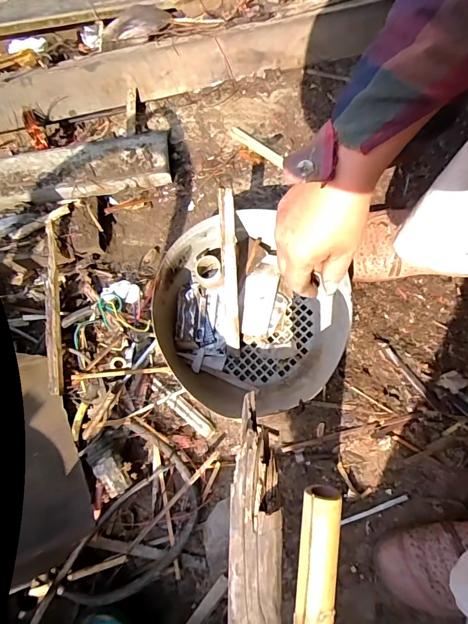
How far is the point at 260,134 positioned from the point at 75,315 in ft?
1.216

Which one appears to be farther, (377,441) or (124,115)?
(124,115)

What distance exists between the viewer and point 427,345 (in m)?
0.498

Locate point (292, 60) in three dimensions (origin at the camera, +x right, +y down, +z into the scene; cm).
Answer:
(8.5, -36.9, 58.6)

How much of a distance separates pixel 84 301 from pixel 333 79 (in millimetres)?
488

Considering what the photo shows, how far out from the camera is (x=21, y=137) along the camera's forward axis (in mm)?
653

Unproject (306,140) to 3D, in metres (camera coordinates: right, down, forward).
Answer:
(0.104, -0.246, 0.574)

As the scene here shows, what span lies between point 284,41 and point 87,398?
22.41 inches

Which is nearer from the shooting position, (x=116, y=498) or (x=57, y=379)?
(x=116, y=498)

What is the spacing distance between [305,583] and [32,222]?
54.7 cm

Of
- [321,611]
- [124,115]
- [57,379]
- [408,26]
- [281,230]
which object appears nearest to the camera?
[321,611]

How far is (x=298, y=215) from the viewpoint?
0.329 metres

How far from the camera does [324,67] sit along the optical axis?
0.592 m

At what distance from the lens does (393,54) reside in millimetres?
272

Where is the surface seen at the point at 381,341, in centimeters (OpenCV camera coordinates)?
(18.4, 3.6, 49.9)

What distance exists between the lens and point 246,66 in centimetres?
58.5

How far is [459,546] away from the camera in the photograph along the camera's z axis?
1.351ft

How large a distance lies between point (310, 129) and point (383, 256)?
0.229m

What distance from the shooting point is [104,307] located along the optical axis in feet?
1.823

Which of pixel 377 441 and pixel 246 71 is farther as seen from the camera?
pixel 246 71

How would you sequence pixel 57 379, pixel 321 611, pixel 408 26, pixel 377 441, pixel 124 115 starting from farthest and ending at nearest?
pixel 124 115
pixel 57 379
pixel 377 441
pixel 408 26
pixel 321 611

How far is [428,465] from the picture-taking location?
0.482 m

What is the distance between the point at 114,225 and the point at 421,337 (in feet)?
1.501
